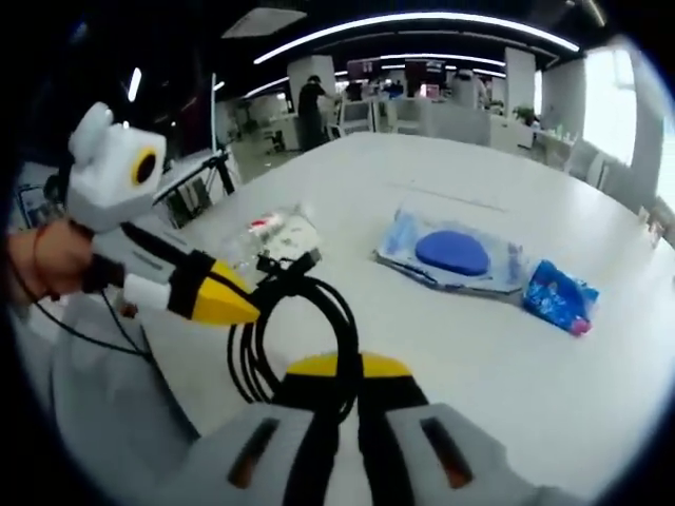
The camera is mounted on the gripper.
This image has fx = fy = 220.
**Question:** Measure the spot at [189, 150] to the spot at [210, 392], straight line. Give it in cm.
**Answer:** Best guess: 74.8 centimeters.

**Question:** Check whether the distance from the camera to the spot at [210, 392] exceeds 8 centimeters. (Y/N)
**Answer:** Y

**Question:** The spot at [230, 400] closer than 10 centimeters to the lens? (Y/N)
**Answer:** N

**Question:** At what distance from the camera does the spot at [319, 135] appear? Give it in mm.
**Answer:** Maybe 3260 millimeters.

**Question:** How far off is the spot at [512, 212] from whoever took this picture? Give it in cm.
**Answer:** The camera is 36.9 centimeters from the spot at [512, 212].

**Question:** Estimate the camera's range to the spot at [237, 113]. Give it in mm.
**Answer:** Depth: 4412 millimeters.

